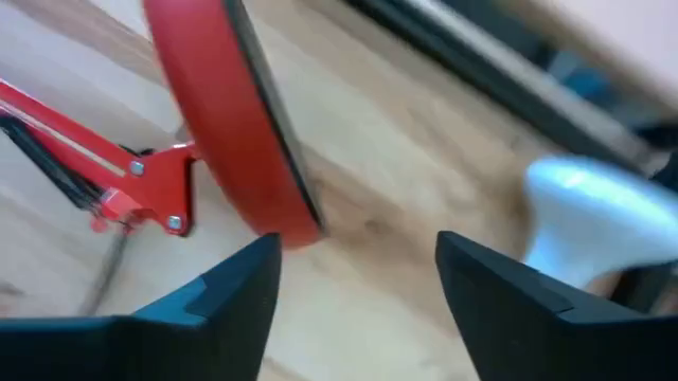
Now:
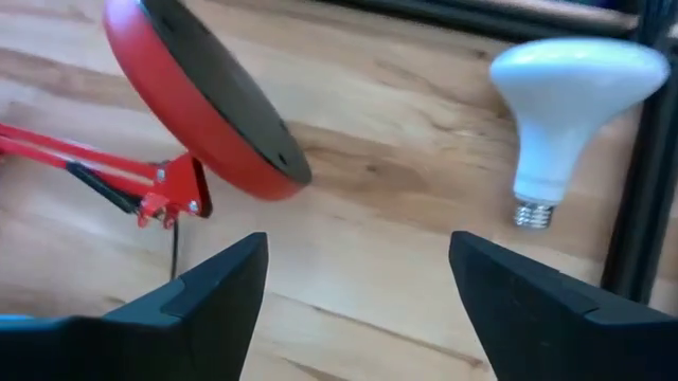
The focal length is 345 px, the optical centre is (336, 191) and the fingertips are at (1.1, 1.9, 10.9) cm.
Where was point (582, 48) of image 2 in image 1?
[621, 191]
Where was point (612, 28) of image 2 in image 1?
[634, 166]
